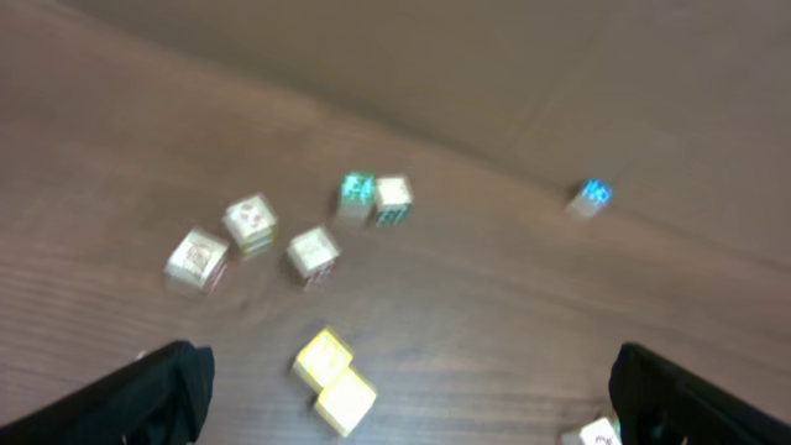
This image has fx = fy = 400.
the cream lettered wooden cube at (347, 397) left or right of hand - Left
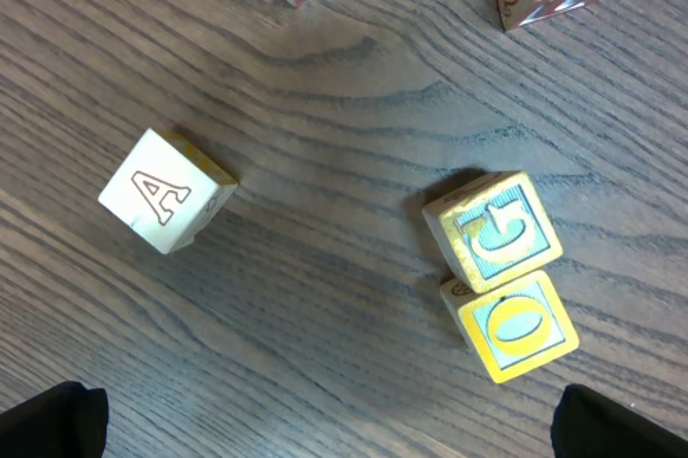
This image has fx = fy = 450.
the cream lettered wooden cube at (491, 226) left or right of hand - Right
